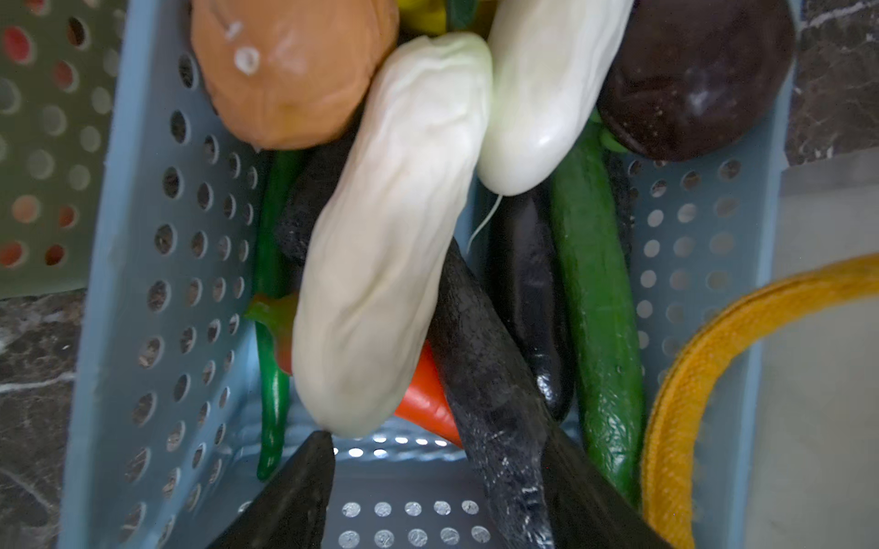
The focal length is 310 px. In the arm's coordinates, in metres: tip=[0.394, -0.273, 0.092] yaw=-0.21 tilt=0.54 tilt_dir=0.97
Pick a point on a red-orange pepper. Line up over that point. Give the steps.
Red-orange pepper: pixel (423, 398)
Where the gripper would land: (413, 406)
Offset right in the image ≈ 0.004 m
Offset up in the image ≈ 0.003 m
Image right, in the arm's axes = (cos(yaw), sin(yaw)) = (cos(-0.21), sin(-0.21)) = (0.978, -0.208)
Image up, in the arm's axes = (-sin(yaw), cos(yaw)) = (0.208, 0.978)
Move = offset right × image right + offset up × image up = 0.004 × (0.978, -0.208) + 0.003 × (0.208, 0.978) = (0.005, 0.002) m
Target = tip + move = (0.394, -0.273) + (0.005, 0.002) = (0.399, -0.271) m
Distance to move = √(0.005² + 0.002²) = 0.005 m
Lined up before moving (within 0.02 m)? 0.005 < 0.02, so yes
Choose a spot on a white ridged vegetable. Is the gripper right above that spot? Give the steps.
White ridged vegetable: pixel (389, 238)
Where the gripper would land: (413, 406)
Offset right in the image ≈ -0.013 m
Offset up in the image ≈ 0.062 m
Image right, in the arm's axes = (cos(yaw), sin(yaw)) = (cos(-0.21), sin(-0.21)) = (0.978, -0.208)
Image up, in the arm's axes = (-sin(yaw), cos(yaw)) = (0.208, 0.978)
Move = offset right × image right + offset up × image up = -0.013 × (0.978, -0.208) + 0.062 × (0.208, 0.978) = (0.000, 0.063) m
Target = tip + move = (0.394, -0.273) + (0.000, 0.063) = (0.394, -0.210) m
Distance to move = √(0.000² + 0.063²) = 0.063 m
Lined up (within 0.02 m)? 0.063 ≥ 0.02, so no
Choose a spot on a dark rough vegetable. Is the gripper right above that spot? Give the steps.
Dark rough vegetable: pixel (491, 389)
Where the gripper would land: (413, 406)
Offset right in the image ≈ 0.026 m
Offset up in the image ≈ 0.012 m
Image right, in the arm's axes = (cos(yaw), sin(yaw)) = (cos(-0.21), sin(-0.21)) = (0.978, -0.208)
Image up, in the arm's axes = (-sin(yaw), cos(yaw)) = (0.208, 0.978)
Move = offset right × image right + offset up × image up = 0.026 × (0.978, -0.208) + 0.012 × (0.208, 0.978) = (0.028, 0.006) m
Target = tip + move = (0.394, -0.273) + (0.028, 0.006) = (0.422, -0.267) m
Distance to move = √(0.028² + 0.006²) = 0.029 m
Lined up (within 0.02 m)? 0.029 ≥ 0.02, so no
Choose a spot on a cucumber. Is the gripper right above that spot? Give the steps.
Cucumber: pixel (599, 309)
Where the gripper would land: (413, 406)
Offset right in the image ≈ 0.080 m
Offset up in the image ≈ 0.038 m
Image right, in the arm's axes = (cos(yaw), sin(yaw)) = (cos(-0.21), sin(-0.21)) = (0.978, -0.208)
Image up, in the arm's axes = (-sin(yaw), cos(yaw)) = (0.208, 0.978)
Move = offset right × image right + offset up × image up = 0.080 × (0.978, -0.208) + 0.038 × (0.208, 0.978) = (0.086, 0.021) m
Target = tip + move = (0.394, -0.273) + (0.086, 0.021) = (0.480, -0.252) m
Distance to move = √(0.086² + 0.021²) = 0.089 m
Lined up (within 0.02 m)? 0.089 ≥ 0.02, so no
